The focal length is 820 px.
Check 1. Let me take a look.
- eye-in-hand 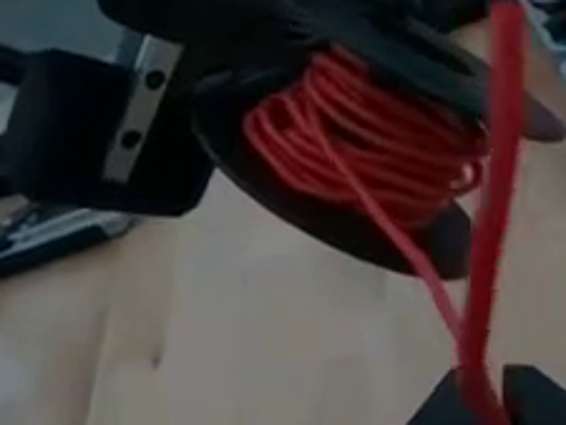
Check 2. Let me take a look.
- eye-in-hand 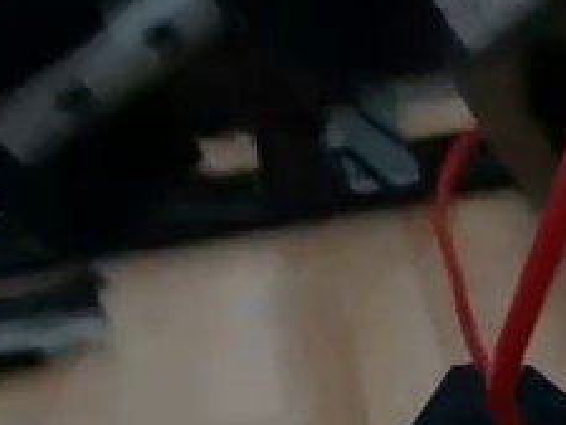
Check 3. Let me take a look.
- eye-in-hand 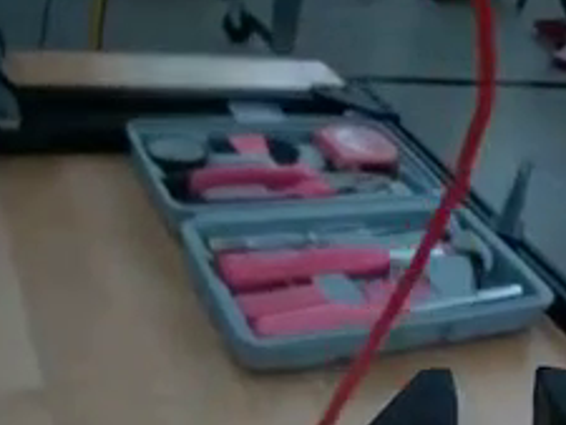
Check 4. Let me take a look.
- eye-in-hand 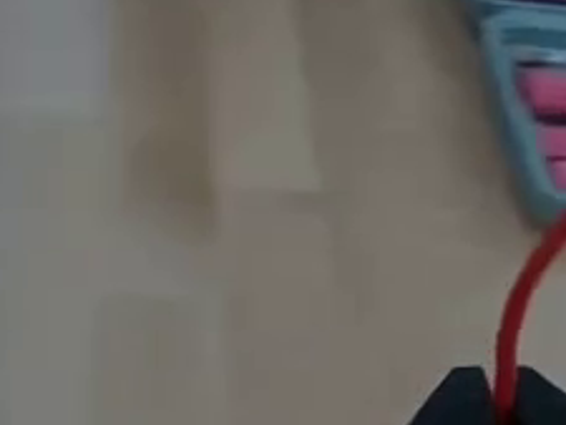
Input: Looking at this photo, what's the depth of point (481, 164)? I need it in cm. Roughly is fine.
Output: 37
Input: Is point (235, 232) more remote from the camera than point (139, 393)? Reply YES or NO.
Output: YES
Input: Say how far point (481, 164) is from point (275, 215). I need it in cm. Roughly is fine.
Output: 10
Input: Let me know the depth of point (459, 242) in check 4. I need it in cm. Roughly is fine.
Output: 34
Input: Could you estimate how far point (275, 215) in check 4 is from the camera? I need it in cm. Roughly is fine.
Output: 34
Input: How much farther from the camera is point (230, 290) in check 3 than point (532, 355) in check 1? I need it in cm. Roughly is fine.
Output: 10
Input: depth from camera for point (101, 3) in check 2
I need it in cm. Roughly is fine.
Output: 16
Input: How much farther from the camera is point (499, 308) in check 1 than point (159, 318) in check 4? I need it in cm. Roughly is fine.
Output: 8
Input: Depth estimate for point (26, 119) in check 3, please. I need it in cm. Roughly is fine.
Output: 59
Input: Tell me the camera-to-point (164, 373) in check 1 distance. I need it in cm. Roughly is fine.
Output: 45
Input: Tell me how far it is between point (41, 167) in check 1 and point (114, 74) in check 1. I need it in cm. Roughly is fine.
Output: 3
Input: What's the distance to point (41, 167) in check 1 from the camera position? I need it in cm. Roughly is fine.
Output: 25
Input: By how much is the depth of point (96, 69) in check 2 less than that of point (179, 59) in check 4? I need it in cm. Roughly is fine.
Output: 23
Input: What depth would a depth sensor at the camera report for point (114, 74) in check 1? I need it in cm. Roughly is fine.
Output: 26
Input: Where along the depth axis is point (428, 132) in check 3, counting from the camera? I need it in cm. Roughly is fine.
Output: 274
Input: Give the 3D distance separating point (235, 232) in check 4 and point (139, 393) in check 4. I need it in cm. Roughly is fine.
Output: 8
